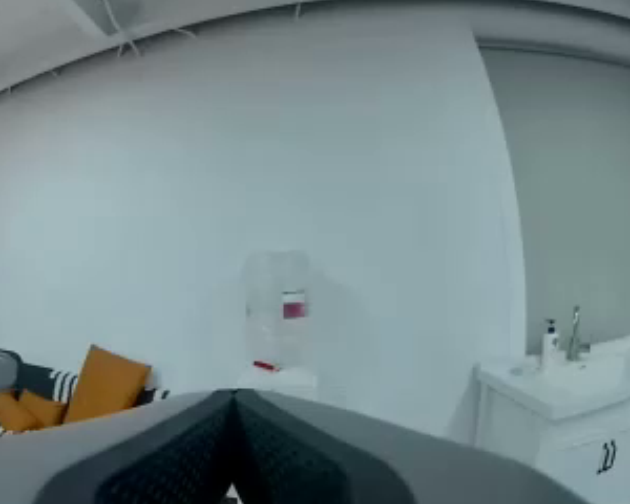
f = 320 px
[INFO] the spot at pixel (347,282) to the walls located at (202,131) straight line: 105 cm
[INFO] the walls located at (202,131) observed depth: 150 cm
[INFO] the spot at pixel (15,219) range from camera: 150 cm
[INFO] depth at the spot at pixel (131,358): 139 cm
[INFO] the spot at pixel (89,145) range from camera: 153 cm
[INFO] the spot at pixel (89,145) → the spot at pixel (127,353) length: 125 cm
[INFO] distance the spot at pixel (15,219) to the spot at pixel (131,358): 128 cm
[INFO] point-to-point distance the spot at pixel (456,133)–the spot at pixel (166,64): 164 cm
